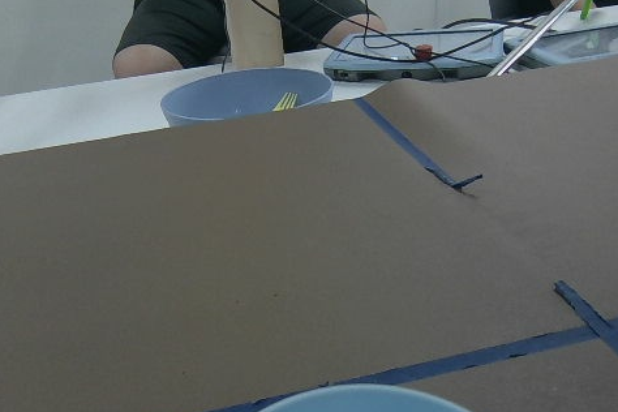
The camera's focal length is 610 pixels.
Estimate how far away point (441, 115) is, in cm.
55.0
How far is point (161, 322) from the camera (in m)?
0.324
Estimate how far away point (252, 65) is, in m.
1.151
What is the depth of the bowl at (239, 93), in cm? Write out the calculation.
Physical size ≈ 19.9 cm
Edge pixels: (161, 106), (329, 78)
Size in the image = √((329 - 161)² + (106 - 78)²) = 170 px
Depth = focal length × physical size / size in the image = 610 × 19.9 / 170 = 71.4 cm
